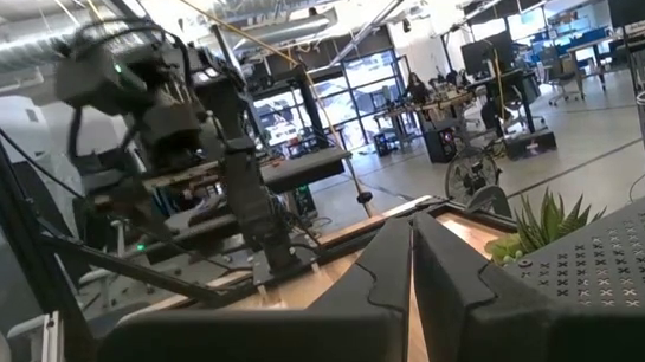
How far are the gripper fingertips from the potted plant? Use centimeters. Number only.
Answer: 33.9
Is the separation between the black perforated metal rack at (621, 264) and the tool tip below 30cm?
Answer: Yes
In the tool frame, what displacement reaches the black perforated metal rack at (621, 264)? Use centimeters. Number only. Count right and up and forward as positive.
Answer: [14.4, -8.7, 10.6]
